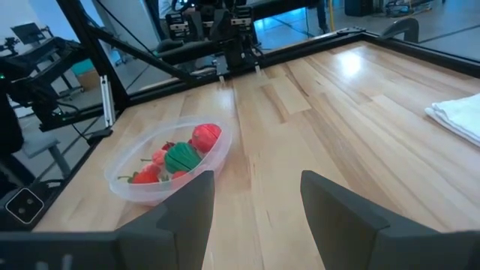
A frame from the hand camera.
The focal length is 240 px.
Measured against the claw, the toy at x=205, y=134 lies left.
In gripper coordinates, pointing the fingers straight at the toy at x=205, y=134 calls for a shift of 6 cm to the left and 7 cm down.
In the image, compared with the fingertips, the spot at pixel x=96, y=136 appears higher.
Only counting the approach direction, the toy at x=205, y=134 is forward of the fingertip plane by 24 cm.
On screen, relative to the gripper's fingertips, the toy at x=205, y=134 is higher.
